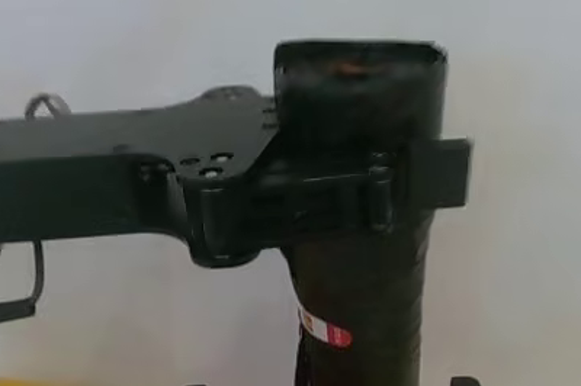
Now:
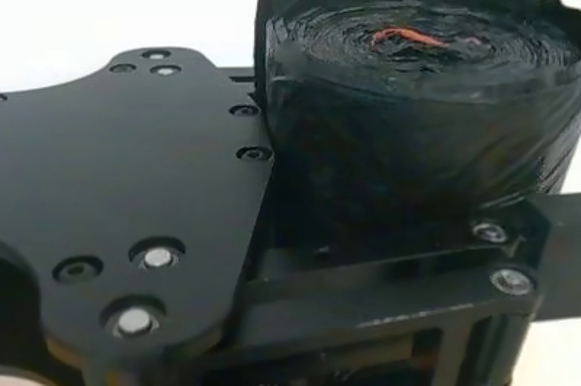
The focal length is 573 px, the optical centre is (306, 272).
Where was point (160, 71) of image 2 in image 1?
[230, 97]
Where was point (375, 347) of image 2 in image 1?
[328, 200]
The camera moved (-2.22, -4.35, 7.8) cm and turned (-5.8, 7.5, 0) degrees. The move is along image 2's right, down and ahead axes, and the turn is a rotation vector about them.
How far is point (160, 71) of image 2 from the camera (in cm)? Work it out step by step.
Match in image 1: (230, 97)
Lens distortion: small
Corrected for the turn = (230, 97) rotated by (5.8, -7.5, 0) degrees = (147, 25)
Parallax in y = 25 - 71 = -46 px
Pixels from centre = 25 - 272 = -247 px
Depth = (focal length · move down - pixels from centre · move ahead) / parallax = (573 · (-4.35) - (-247) · 7.8) / (-46) = (-2492.55 - (-1926.6)) / (-46) = -565.95 / (-46) = 12.3 cm
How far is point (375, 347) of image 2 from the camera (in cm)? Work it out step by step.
Match in image 1: (328, 200)
Lens distortion: small
Corrected for the turn = (328, 200) rotated by (5.8, -7.5, 0) degrees = (252, 140)
Parallax in y = 140 - 347 = -207 px
Pixels from centre = 140 - 272 = -132 px
Depth = (focal length · move down - pixels from centre · move ahead) / parallax = (573 · (-4.35) - (-132) · 7.8) / (-207) = (-2492.55 - (-1029.6)) / (-207) = -1462.95 / (-207) = 7.1 cm
